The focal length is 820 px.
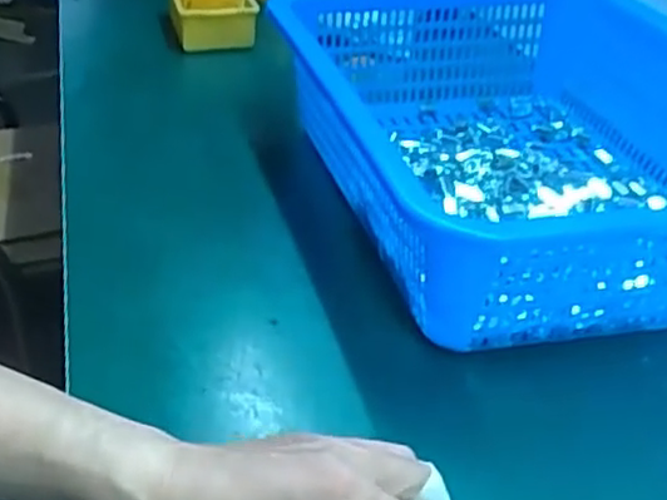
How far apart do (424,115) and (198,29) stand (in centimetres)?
30.2

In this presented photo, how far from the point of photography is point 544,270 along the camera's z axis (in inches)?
21.68

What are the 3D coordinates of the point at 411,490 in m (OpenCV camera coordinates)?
(0.037, 0.119, 0.415)

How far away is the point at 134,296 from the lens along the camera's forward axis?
0.663 meters

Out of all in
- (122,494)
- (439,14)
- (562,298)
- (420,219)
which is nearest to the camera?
(122,494)

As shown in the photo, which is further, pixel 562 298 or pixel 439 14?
pixel 439 14

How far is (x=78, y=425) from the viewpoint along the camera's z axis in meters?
0.395

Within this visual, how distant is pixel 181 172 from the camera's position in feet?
2.660

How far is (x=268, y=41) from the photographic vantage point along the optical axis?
1.038 metres

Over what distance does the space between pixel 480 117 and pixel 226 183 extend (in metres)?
0.295

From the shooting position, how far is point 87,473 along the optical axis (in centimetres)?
38.1

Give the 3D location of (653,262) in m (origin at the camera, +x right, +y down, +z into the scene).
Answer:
(0.210, 0.008, 0.580)

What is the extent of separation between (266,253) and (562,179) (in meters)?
0.274

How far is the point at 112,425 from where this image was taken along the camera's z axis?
0.405m

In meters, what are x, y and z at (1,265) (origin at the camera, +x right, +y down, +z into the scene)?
(-0.452, 0.020, 1.071)

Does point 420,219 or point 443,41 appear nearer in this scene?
point 420,219

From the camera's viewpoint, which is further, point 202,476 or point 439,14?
point 439,14

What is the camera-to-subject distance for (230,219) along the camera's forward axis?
745 millimetres

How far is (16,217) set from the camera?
1149 millimetres

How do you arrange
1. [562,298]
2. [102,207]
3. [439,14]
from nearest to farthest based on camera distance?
[562,298]
[102,207]
[439,14]

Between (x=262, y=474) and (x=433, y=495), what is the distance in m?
0.090

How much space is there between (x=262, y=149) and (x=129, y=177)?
13.9cm

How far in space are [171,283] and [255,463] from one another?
0.303m
